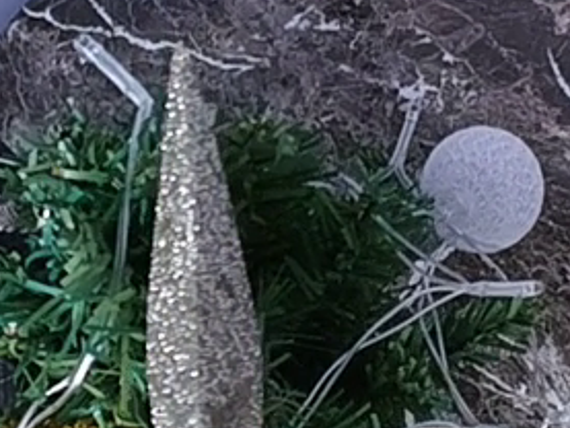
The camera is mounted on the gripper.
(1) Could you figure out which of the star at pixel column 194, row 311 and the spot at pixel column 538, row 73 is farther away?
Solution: the spot at pixel column 538, row 73
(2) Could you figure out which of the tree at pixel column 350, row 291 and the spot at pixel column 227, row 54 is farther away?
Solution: the spot at pixel column 227, row 54
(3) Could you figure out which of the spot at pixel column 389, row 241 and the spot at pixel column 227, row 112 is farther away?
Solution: the spot at pixel column 227, row 112
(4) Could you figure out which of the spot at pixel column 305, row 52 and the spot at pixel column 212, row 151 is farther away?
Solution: the spot at pixel column 305, row 52
